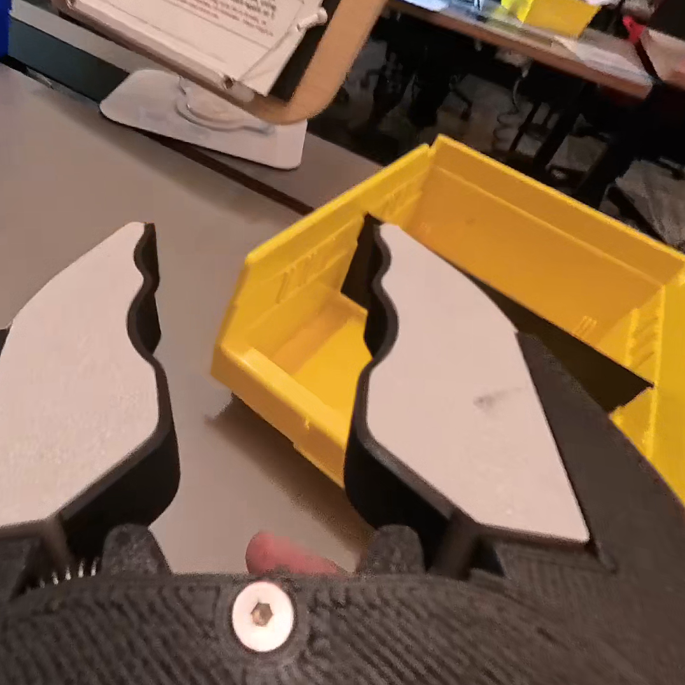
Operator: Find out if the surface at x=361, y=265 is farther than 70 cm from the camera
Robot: No.
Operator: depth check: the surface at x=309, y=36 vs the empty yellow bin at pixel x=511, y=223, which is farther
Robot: The empty yellow bin at pixel x=511, y=223.
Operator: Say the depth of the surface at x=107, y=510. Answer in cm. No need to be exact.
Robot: Around 7 cm.
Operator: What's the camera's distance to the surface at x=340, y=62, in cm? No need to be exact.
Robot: Around 38 cm.
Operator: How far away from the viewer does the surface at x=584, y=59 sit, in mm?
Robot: Around 1412 mm.
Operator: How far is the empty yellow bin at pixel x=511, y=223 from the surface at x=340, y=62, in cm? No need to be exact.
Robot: Around 20 cm.
